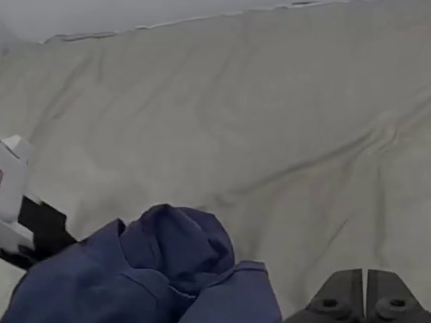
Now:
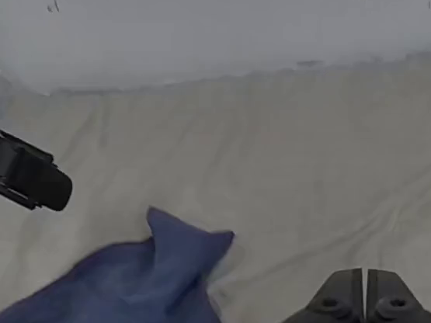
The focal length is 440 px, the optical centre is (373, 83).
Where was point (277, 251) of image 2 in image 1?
[275, 164]
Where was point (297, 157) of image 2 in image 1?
[294, 81]
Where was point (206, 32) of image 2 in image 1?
out of view
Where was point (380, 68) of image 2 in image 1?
[375, 5]
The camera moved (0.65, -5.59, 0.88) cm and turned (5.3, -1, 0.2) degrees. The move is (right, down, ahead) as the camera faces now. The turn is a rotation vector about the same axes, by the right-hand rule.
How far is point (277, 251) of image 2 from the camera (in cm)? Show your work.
Same point in image 1: (275, 164)
Lens distortion: too large to triangulate
Depth by eye ~ 47.9 cm
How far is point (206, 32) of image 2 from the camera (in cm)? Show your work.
Same point in image 1: out of view, so can't triangulate
Depth by eye ~ 118.5 cm
